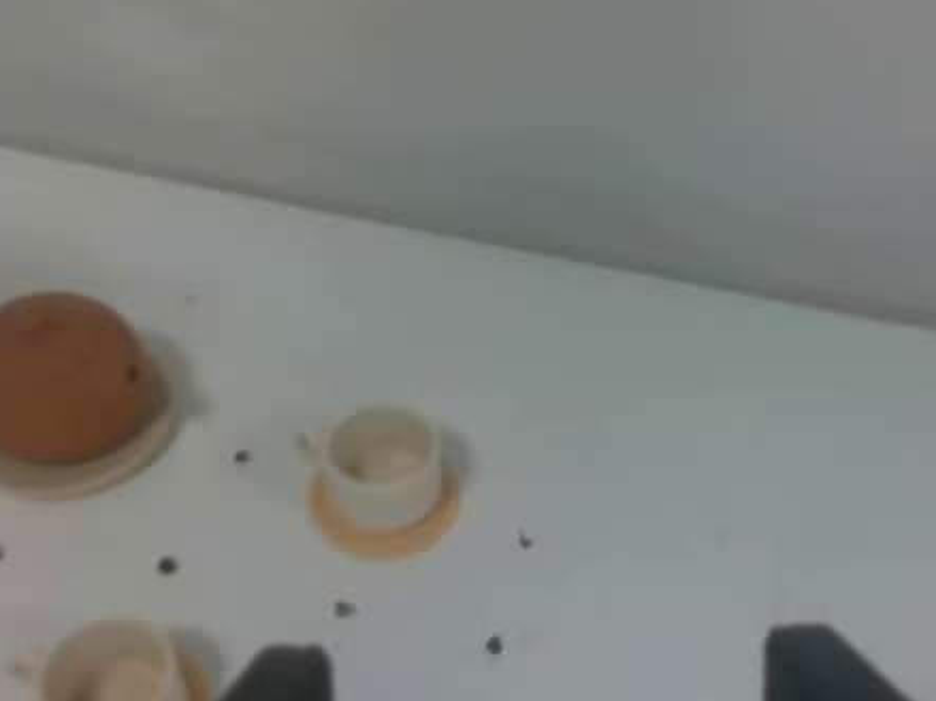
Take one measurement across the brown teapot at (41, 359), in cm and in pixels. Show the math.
True size ≈ 8.2 cm
Endpoints: (34, 294), (54, 464)
Size in pixels = √((54 - 34)² + (464 - 294)²) = 171 px
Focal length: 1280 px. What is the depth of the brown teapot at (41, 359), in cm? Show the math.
Depth = focal length · true size / size in pixels = 1280 · 8.2 / 171 = 61.4 cm
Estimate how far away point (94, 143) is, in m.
0.855
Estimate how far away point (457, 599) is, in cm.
58.3
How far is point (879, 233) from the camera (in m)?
0.733
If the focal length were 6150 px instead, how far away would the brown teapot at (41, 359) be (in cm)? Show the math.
Depth = focal length · true size / size in pixels = 6150 · 8.2 / 171 = 294.9 cm
